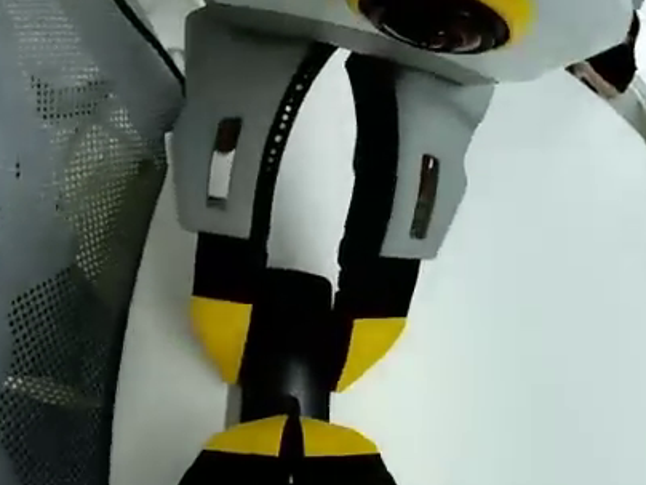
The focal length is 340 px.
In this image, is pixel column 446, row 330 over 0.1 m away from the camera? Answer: yep
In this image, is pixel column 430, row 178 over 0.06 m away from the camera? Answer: yep
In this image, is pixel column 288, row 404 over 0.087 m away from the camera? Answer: yep
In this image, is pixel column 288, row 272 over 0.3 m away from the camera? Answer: nope
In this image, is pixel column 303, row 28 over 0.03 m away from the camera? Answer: yep
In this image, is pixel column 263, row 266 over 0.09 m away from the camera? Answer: yep
